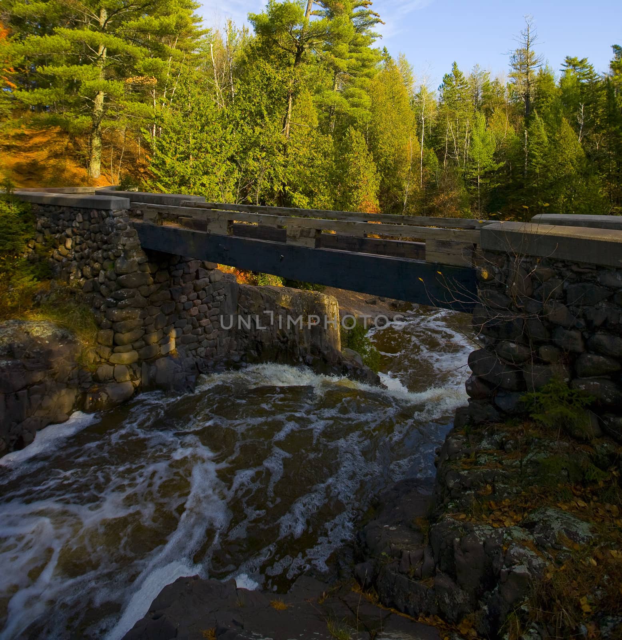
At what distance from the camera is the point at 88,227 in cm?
955

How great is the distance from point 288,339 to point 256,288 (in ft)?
5.43

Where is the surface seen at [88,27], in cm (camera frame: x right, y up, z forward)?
(-1002, 1321, 2030)

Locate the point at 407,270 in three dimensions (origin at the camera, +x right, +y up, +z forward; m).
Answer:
(1.22, 0.63, 5.70)

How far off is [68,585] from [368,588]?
3125 mm

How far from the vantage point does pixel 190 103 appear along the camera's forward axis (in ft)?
56.4

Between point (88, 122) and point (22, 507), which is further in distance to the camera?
point (88, 122)

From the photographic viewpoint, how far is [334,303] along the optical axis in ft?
42.0

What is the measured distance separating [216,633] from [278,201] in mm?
21495

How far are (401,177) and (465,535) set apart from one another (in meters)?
29.3

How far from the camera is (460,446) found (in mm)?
4793

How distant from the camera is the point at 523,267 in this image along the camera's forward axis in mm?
4461

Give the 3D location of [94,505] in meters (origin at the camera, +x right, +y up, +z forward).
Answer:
(-2.83, -2.43, 5.89)

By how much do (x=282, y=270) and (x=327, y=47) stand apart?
21.7m

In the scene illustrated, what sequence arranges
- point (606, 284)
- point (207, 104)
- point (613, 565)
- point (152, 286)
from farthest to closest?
point (207, 104) → point (152, 286) → point (606, 284) → point (613, 565)

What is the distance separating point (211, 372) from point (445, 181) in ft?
83.0

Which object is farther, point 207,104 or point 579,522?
point 207,104

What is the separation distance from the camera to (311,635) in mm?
3414

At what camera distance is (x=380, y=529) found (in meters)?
4.64

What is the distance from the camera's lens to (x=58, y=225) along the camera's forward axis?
10.3 m

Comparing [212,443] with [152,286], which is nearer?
[212,443]

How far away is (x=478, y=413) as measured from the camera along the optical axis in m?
4.91

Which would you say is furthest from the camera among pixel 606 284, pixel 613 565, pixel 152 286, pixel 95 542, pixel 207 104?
pixel 207 104
